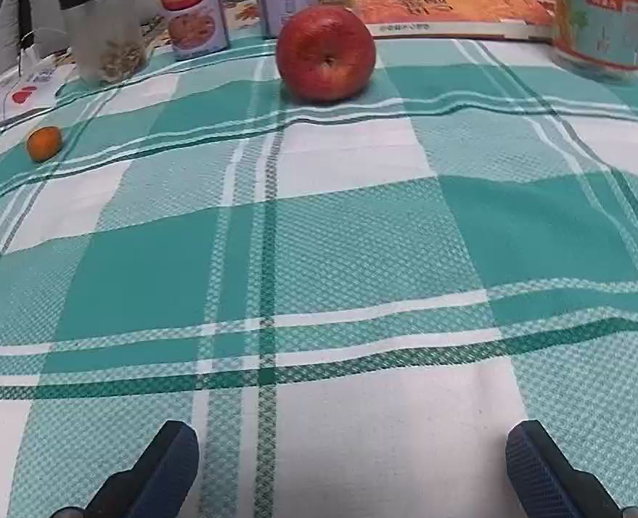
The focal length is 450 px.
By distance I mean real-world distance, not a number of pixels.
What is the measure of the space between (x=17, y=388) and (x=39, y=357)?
0.02 m

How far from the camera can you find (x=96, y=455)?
12.8 cm

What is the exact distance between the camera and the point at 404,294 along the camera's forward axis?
0.16m

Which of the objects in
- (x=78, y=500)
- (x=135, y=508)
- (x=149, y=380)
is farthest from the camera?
(x=149, y=380)

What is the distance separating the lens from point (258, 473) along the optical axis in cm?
11.9

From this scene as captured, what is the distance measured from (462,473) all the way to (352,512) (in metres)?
0.03

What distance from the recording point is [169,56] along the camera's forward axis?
1.516ft

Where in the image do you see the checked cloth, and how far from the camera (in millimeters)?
(342, 257), 179 millimeters

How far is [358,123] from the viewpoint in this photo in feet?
0.86

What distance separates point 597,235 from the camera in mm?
169

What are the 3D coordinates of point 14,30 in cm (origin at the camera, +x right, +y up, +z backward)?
(-101.9, 79.2, -109.3)

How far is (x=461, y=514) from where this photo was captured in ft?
0.33

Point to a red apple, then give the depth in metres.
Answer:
(326,53), 0.263 metres

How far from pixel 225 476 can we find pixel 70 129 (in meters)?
0.36

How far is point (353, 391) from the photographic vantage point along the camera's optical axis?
0.14m

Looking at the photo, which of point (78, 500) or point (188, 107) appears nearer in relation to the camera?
point (78, 500)

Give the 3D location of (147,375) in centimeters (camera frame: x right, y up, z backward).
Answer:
(-6.2, -4.1, -14.9)

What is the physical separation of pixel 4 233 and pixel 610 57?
475 millimetres

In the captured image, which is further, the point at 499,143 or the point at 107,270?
the point at 499,143
